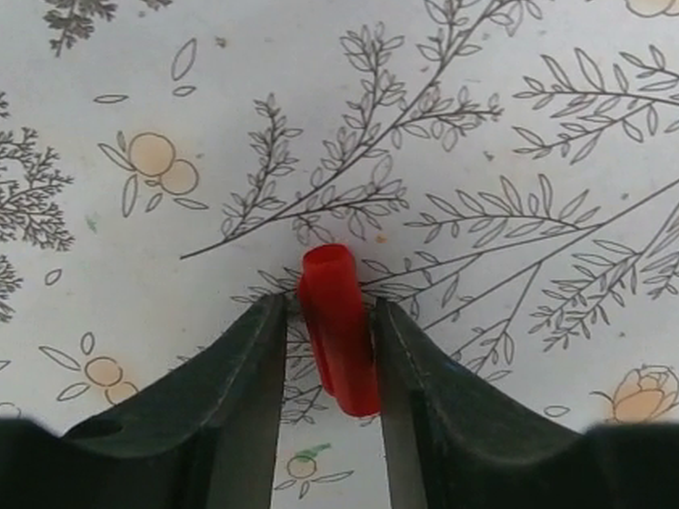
Answer this for the image: the surface at [224, 29] closer to the camera than the surface at [42, 242]? Return a boolean. true
What distance is the small red marker cap at [337, 329] from the camera at? roughly 0.142 m
Tell me by how much the surface at [645, 86] is farther from the camera than the surface at [249, 487]. roughly 0.034 m
Find the depth of the surface at [558, 360]. roughly 0.157 m
Need the closer of the surface at [549, 376] and the surface at [547, 100] to the camera. the surface at [547, 100]
What distance separates the small red marker cap at [337, 329] from the surface at [249, 487]? roughly 0.054 m
Calculate the distance from the surface at [224, 29] to the surface at [42, 242]. roughly 0.066 m
